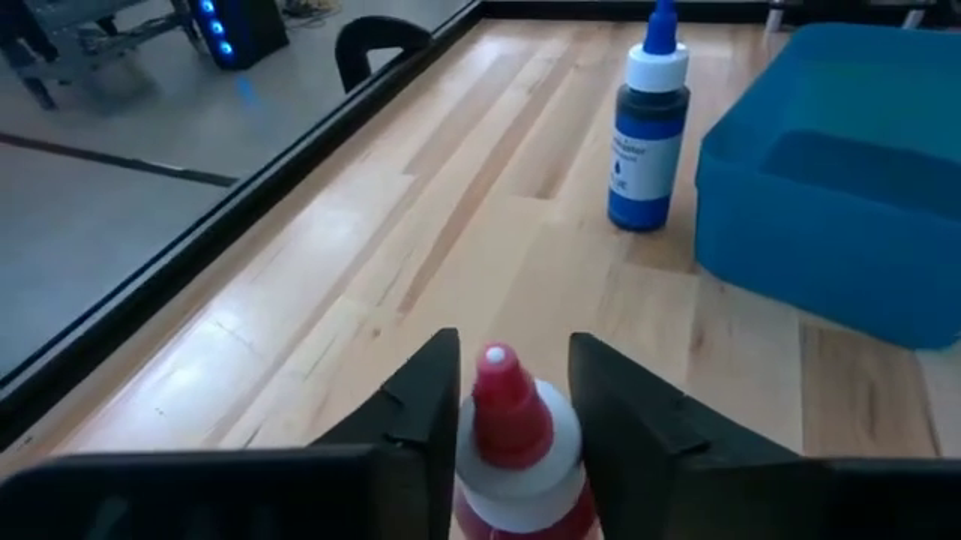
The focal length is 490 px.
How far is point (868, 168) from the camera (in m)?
0.29
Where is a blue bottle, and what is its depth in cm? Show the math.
Pixel: (650, 134)
Edge pixels: (616, 109), (685, 121)
Size in pixels = √((685 - 616)² + (121 - 109)²) = 70 px
True size ≈ 3.3 cm
Depth = focal length · true size / size in pixels = 490 · 3.3 / 70 = 23.1 cm
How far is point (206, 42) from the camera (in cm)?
303.1
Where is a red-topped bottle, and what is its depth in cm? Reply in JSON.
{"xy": [511, 435], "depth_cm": 8.0}
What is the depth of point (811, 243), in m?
0.20
